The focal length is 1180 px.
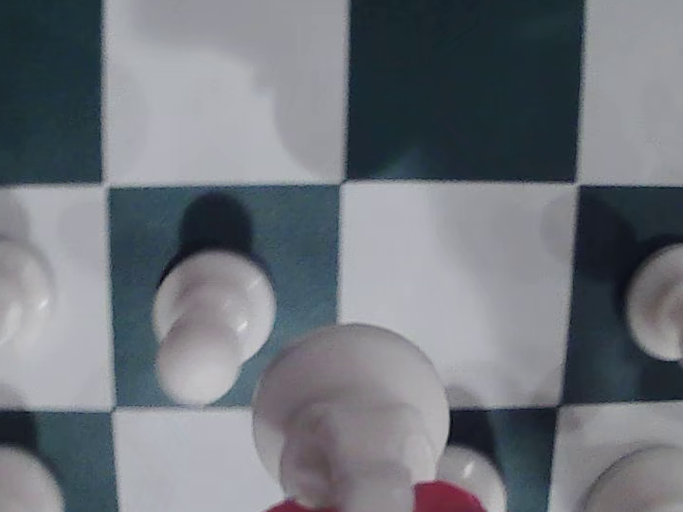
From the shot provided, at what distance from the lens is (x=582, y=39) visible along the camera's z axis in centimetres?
17.2

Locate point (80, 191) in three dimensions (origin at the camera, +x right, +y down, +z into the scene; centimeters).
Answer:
(-4.0, -1.0, 17.8)

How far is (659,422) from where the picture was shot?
7.43 inches

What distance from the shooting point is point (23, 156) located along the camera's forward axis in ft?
0.579

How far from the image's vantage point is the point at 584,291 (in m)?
0.183

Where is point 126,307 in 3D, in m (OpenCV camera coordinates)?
(-0.034, 0.008, 0.183)

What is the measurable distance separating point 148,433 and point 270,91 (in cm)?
6.0

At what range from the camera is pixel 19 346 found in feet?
0.594

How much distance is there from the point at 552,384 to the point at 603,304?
0.051 ft

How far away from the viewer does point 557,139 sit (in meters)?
0.176

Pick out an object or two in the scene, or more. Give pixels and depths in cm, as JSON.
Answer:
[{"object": "small cream-white plastic knight", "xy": [354, 432], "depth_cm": 11.4}]

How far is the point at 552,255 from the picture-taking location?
0.594ft

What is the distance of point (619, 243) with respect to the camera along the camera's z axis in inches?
7.12

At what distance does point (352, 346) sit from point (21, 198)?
0.076 m

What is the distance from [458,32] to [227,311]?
0.177 feet
